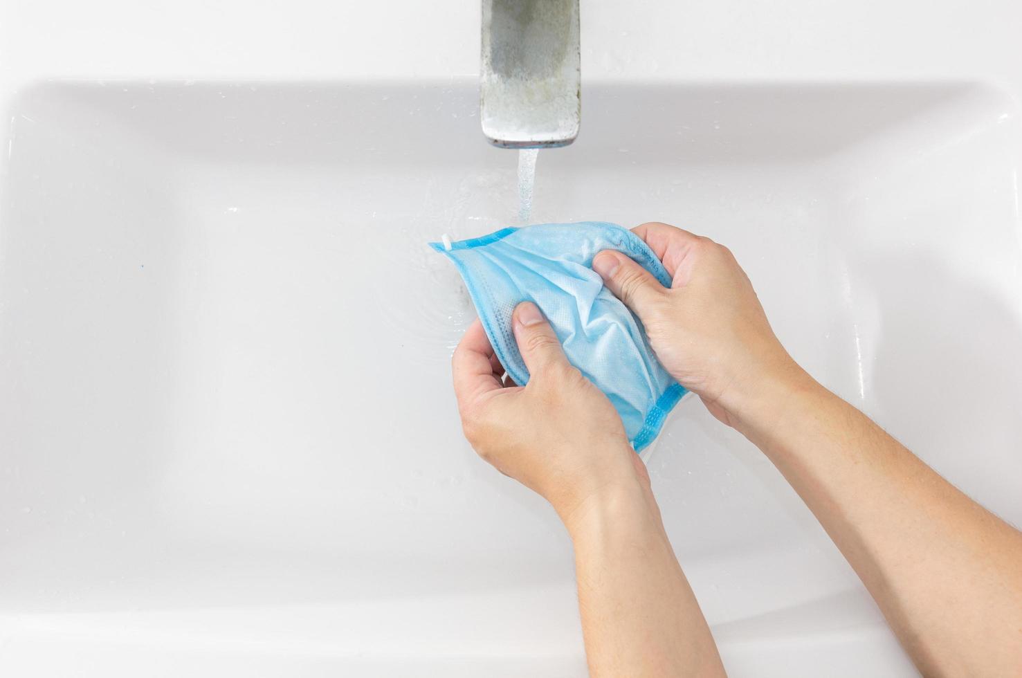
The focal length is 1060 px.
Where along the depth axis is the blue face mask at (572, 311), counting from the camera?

Close to 65.2 centimetres.

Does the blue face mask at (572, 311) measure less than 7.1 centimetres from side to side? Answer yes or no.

No.

